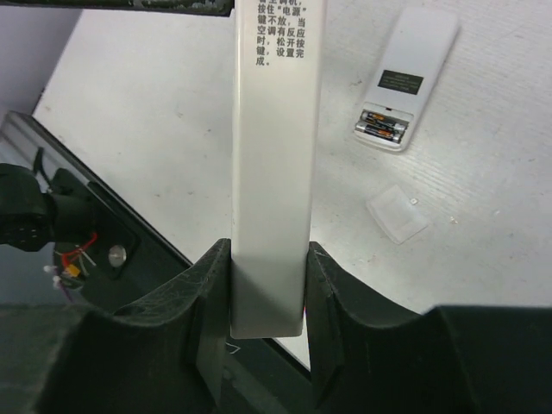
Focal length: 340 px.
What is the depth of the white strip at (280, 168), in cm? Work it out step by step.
Physical span ~ 2.7 cm
Endpoints: (233, 168), (312, 169)
Apparent span = sqrt((312 - 233)**2 + (169 - 168)**2) = 79 px
Depth = focal length * physical span / apparent span = 340 * 2.7 / 79 = 11.6 cm
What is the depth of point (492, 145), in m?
0.288
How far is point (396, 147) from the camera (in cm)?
30.9
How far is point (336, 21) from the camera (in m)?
0.360
